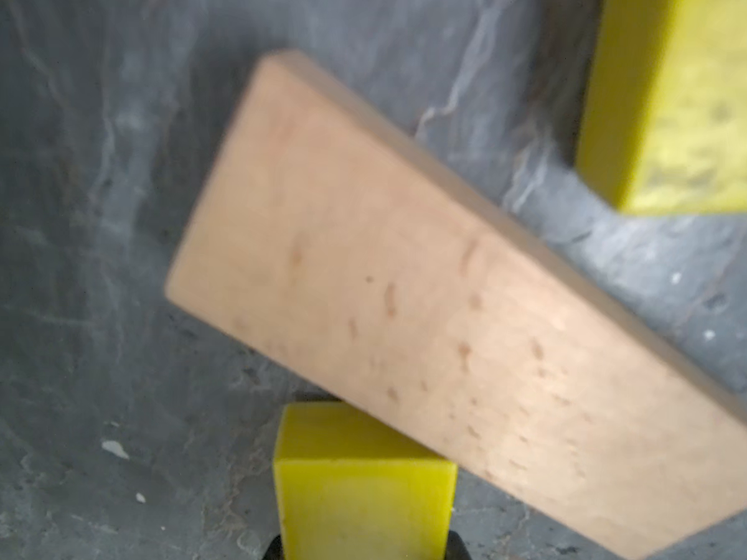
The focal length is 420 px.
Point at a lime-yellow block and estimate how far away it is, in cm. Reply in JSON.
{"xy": [365, 490], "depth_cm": 6.8}
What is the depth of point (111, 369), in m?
0.08
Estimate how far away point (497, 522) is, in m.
0.10
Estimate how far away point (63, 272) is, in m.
0.07
